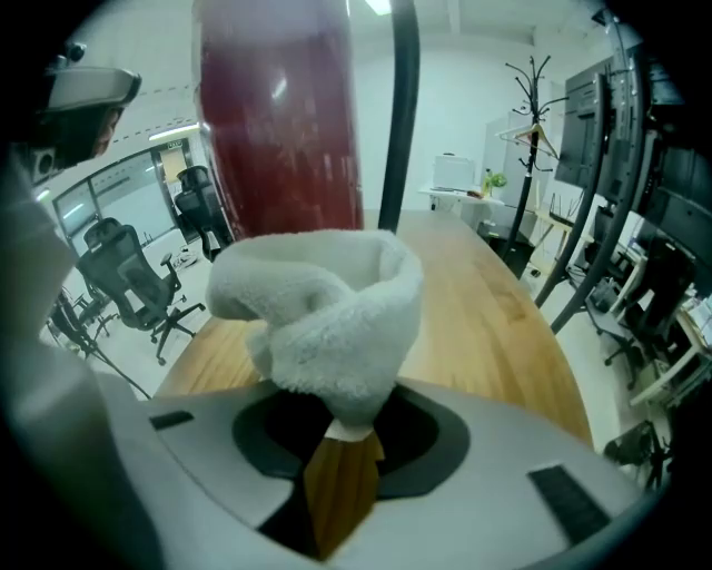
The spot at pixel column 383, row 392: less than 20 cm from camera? yes
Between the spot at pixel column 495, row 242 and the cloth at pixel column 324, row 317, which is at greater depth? the spot at pixel column 495, row 242
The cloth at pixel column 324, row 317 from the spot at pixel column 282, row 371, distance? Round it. 3 cm
